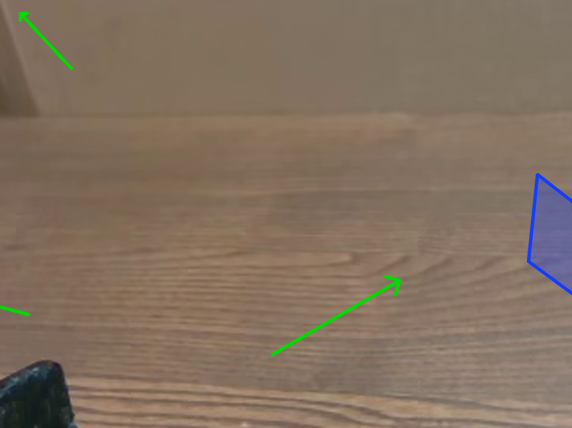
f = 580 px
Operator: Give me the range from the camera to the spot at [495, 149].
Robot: 51.2 cm
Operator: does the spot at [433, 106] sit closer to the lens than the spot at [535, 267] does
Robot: no
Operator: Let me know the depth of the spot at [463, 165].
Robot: 49.8 cm
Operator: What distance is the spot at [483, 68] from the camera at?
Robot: 57.0 cm
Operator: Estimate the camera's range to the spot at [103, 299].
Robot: 41.2 cm
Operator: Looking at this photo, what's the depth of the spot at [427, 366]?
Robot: 31.5 cm
